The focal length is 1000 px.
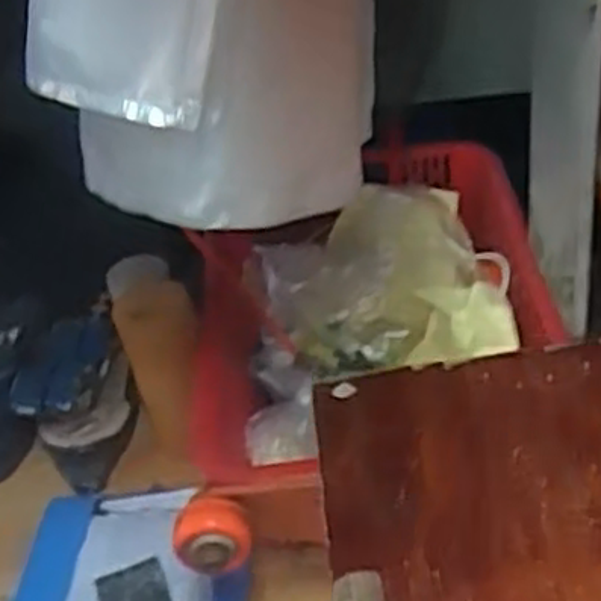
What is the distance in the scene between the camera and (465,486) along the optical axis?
73.6 centimetres

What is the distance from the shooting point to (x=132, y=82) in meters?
0.577

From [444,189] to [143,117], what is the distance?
0.649m

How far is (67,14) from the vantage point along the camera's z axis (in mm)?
592

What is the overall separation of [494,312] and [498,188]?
232 mm

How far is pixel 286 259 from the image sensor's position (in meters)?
1.107

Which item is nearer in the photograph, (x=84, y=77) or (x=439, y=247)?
(x=84, y=77)

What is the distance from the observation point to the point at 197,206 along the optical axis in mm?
638

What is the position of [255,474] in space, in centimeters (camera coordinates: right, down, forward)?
(-3.8, 14.6, 84.7)

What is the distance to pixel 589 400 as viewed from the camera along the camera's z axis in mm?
792

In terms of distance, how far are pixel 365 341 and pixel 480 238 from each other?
0.216 meters

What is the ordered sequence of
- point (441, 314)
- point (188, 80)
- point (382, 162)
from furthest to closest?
point (382, 162), point (441, 314), point (188, 80)

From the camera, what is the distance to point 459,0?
4.224 ft

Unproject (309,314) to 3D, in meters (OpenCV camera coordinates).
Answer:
(0.010, 0.014, 1.085)

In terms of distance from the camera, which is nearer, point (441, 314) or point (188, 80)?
point (188, 80)

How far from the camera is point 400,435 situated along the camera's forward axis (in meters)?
0.784

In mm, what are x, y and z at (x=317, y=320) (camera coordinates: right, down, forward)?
(18, 21, 1094)

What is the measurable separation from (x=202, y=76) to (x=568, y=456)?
0.389 m

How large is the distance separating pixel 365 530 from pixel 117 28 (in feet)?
1.252

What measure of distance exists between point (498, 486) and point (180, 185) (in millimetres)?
317

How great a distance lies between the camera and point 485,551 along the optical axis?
679 mm

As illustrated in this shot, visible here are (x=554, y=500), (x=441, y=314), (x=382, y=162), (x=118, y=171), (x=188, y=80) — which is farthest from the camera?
(x=382, y=162)

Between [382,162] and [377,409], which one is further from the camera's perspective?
[382,162]
